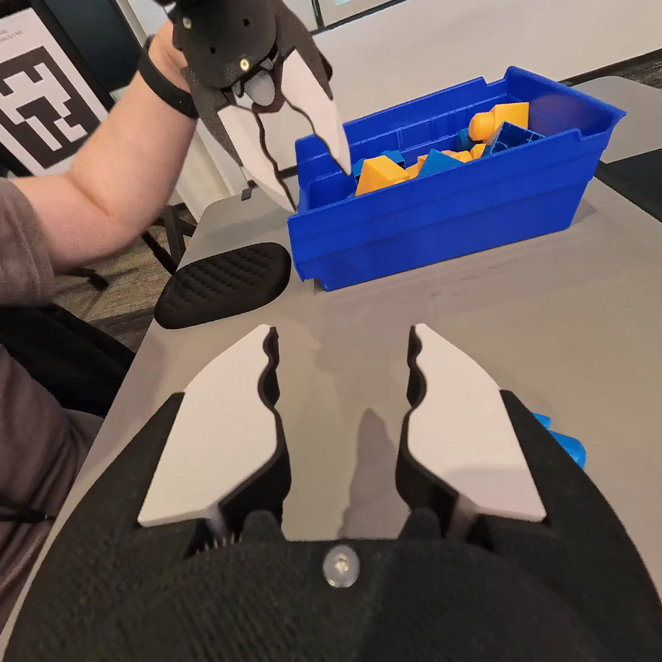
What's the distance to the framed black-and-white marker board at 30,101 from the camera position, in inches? 25.8 in
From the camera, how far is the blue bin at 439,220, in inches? 11.9 in
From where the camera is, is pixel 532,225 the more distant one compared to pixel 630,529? yes
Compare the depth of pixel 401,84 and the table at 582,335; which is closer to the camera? the table at 582,335
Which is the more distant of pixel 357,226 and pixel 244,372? pixel 357,226
